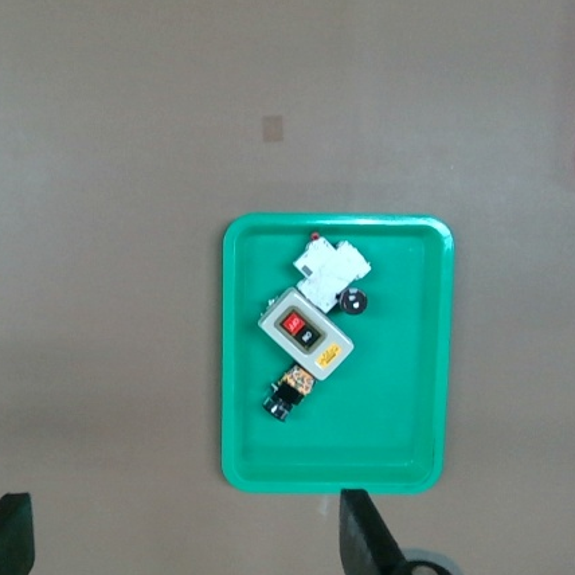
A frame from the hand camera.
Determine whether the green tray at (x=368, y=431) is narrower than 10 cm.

no

